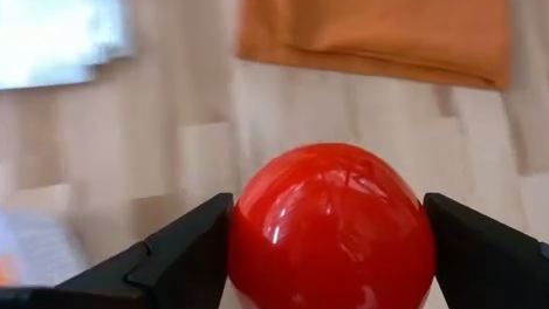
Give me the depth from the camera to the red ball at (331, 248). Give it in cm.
Estimated at 8.1 cm.

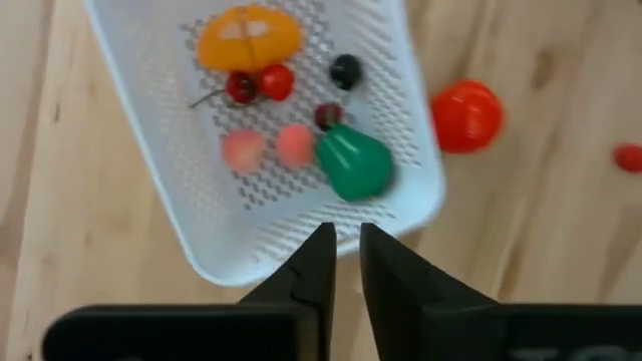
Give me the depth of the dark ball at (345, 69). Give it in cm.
Estimated at 23.1 cm.

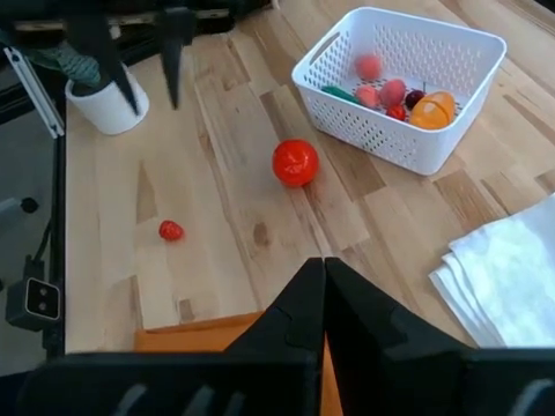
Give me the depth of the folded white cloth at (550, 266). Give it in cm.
Estimated at 32.3 cm.

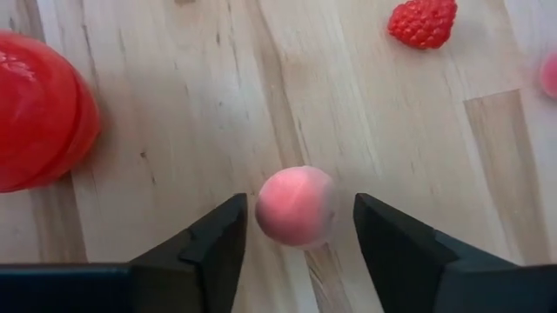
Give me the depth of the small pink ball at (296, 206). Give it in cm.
Estimated at 9.5 cm.

